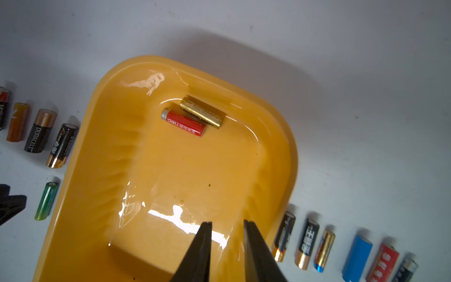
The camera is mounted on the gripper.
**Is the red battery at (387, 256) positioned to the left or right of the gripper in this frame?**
Looks like right.

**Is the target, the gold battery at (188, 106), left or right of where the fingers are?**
Hmm, left.

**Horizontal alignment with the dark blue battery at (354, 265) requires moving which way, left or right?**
Pretty sure it's right.

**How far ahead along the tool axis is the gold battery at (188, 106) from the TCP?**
About 3.9 inches.

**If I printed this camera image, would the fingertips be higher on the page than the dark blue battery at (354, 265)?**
Yes.

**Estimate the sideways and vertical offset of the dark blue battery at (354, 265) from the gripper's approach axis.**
The gripper should go 5.5 inches to the right and 4.0 inches down.

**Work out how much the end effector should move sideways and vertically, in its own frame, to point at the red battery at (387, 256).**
To line the gripper up with the red battery at (387, 256) in its own frame, it should move 6.8 inches to the right and 3.6 inches down.

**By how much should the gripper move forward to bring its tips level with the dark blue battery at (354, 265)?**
1.4 inches ahead.

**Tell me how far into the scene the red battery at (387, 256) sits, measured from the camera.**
Somewhere near 6.7 inches.

